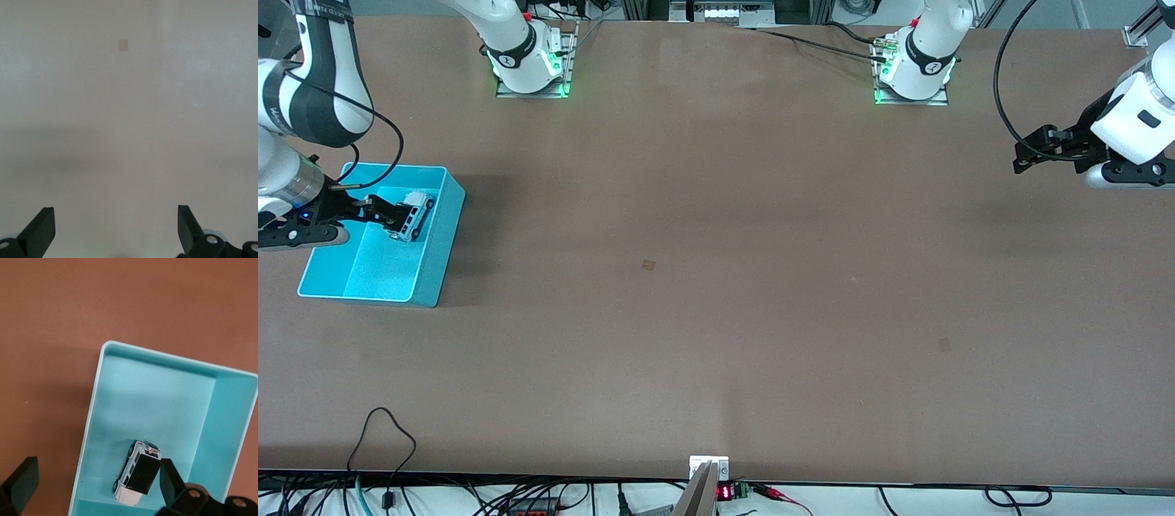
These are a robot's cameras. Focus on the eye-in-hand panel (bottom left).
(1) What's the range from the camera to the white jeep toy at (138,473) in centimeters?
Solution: 35.8 cm.
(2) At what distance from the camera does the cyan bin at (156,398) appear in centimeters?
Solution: 39.9 cm.
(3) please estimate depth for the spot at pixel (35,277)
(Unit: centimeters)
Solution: 33.9 cm.
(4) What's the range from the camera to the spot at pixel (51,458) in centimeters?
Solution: 38.4 cm.
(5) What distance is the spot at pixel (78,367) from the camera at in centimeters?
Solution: 37.0 cm.
